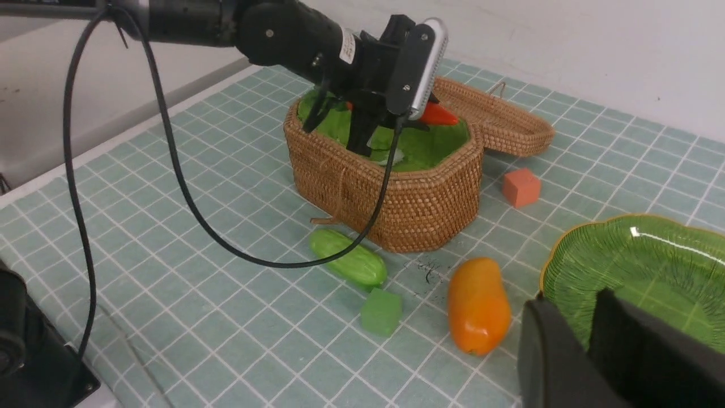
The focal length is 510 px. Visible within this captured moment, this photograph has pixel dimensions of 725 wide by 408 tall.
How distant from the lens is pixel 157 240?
72.1cm

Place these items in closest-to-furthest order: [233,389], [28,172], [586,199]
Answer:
[233,389], [586,199], [28,172]

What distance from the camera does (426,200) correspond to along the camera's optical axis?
584mm

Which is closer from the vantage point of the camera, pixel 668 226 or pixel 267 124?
pixel 668 226

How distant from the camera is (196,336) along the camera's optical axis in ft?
1.956

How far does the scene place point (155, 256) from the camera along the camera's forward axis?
69.9 cm

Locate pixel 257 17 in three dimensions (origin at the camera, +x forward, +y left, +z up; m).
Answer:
(0.425, 0.095, 0.161)

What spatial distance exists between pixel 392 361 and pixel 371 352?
0.084 ft

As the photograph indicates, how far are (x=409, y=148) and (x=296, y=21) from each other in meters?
0.320

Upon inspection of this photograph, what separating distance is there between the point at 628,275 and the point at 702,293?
7.6 centimetres

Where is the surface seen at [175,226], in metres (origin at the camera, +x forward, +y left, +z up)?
(0.739, 0.284, -0.020)

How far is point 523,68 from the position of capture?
3.010 ft

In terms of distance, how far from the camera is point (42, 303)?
2.144ft

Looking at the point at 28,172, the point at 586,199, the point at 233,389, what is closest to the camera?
the point at 233,389

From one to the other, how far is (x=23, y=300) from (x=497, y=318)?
46.7 centimetres

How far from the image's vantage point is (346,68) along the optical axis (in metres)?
0.484

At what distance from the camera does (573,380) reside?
0.260 ft

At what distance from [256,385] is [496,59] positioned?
0.705 meters

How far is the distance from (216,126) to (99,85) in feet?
0.899

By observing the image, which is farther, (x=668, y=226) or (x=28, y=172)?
(x=28, y=172)

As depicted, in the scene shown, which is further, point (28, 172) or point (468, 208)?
point (28, 172)

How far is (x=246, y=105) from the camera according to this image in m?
0.972

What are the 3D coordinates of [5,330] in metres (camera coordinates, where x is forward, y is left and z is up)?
(0.446, 0.320, -0.102)
